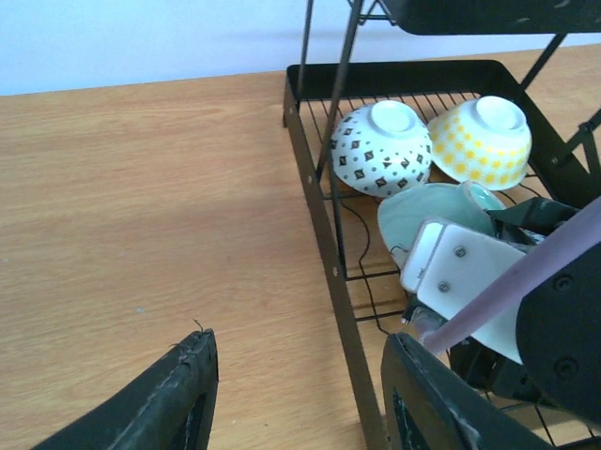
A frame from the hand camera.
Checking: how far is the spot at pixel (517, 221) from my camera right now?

20.8 centimetres

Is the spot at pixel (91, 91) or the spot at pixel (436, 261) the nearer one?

the spot at pixel (436, 261)

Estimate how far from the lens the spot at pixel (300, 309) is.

33.5 centimetres

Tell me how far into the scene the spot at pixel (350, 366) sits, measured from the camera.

29.0 centimetres

